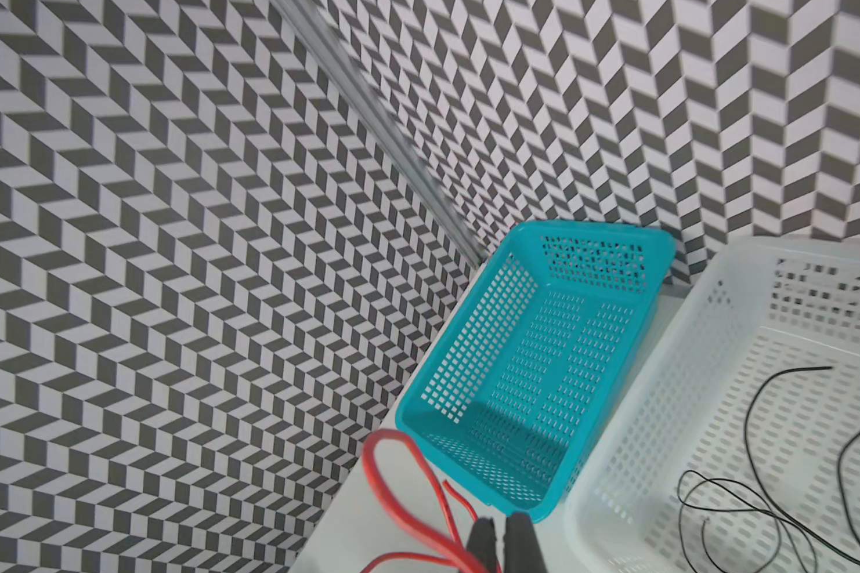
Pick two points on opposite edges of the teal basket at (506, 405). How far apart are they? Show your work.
Physical size ≈ 34.4 cm
Edges: (461, 484), (611, 224)
Apparent size = sqrt((611 - 461)^2 + (484 - 224)^2) = 300 px
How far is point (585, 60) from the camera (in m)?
0.361
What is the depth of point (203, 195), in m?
0.490
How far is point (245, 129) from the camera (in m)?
0.505
